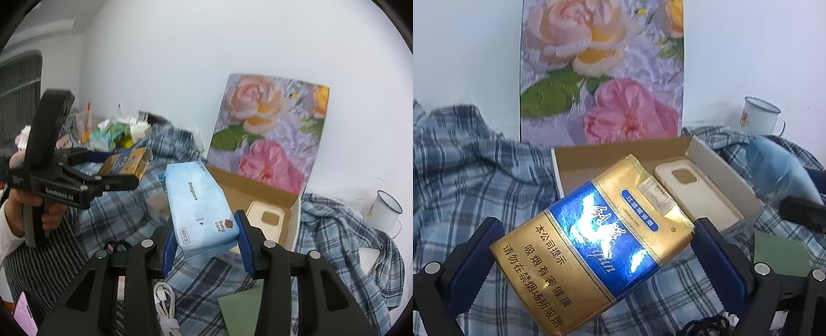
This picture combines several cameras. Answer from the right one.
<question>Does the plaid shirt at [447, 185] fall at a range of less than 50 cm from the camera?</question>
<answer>Yes</answer>
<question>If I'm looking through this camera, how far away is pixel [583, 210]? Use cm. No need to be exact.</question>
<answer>Estimated at 10 cm.</answer>
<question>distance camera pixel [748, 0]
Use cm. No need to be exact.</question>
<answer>Approximately 43 cm.</answer>
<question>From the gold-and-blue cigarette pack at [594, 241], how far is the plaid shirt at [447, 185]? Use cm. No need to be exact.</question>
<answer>My estimate is 27 cm.</answer>
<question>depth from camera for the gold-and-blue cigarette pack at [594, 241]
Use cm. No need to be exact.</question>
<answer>It's about 10 cm away.</answer>
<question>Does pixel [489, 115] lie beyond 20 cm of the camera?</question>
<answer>Yes</answer>
